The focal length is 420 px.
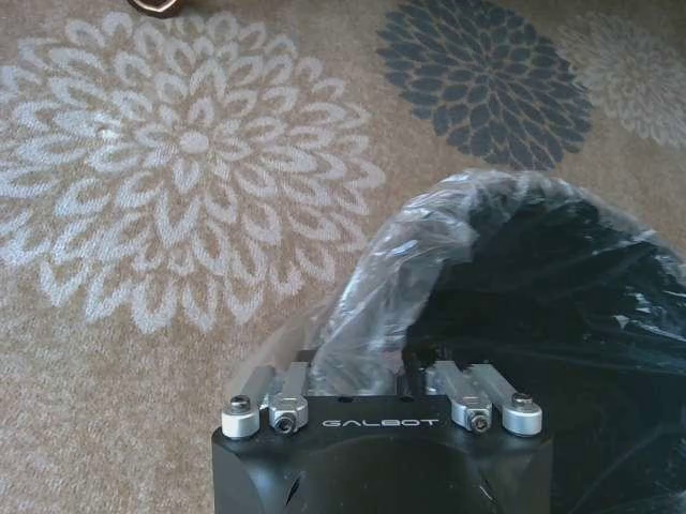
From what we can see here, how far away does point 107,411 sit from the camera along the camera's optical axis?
0.358 meters

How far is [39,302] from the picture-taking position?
37.8 cm

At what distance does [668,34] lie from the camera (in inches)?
34.80

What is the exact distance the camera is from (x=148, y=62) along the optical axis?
1.682 feet

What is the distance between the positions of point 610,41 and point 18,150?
3.234 ft

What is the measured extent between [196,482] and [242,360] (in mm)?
108

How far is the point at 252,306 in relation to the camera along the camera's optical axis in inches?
16.82

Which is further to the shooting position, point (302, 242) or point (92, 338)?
point (302, 242)

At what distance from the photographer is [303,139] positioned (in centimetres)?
52.8

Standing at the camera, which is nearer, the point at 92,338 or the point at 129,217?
the point at 92,338

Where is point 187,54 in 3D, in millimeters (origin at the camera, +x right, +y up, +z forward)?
(-201, 266, 534)

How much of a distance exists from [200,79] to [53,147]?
18.6cm

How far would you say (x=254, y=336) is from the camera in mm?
416

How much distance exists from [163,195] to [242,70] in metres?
0.213

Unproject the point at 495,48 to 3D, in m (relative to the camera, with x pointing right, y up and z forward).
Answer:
(0.255, 0.364, 0.710)

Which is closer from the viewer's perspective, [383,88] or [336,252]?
[336,252]

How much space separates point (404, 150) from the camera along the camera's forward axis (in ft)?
1.855

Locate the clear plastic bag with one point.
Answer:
[397, 278]
